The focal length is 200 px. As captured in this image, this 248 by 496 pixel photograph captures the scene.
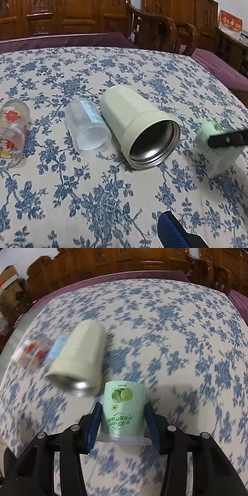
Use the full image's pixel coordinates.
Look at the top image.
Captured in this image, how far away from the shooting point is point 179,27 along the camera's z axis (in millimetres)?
939

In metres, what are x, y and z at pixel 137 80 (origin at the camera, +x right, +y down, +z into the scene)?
(0.040, -0.115, 0.541)

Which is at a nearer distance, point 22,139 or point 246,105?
point 22,139

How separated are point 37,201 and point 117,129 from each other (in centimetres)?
15.1

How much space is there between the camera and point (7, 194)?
0.225 metres

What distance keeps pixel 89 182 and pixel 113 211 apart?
0.054 m

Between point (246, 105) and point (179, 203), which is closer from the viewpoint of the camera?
point (179, 203)

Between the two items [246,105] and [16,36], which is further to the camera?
[246,105]

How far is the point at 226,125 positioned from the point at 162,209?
321 millimetres

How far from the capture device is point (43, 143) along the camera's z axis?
0.308 metres

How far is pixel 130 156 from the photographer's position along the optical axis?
30.2 cm

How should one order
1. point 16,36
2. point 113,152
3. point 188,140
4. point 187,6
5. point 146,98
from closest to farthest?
point 113,152
point 188,140
point 146,98
point 16,36
point 187,6

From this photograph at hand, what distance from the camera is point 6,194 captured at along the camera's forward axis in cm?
22.5

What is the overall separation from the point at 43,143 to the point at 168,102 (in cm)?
30.8

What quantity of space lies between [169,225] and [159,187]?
0.645 feet

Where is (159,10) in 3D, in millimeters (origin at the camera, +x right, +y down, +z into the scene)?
(307, -837, 1326)

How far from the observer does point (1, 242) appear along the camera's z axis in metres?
0.173

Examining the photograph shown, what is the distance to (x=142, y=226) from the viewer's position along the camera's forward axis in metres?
0.236

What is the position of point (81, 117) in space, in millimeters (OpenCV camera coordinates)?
(-62, -11, 296)

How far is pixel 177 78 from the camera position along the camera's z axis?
61.7cm

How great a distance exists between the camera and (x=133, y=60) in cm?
65.5

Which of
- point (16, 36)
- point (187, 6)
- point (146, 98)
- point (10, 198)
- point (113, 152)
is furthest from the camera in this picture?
point (187, 6)

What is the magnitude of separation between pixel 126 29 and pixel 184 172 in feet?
3.981
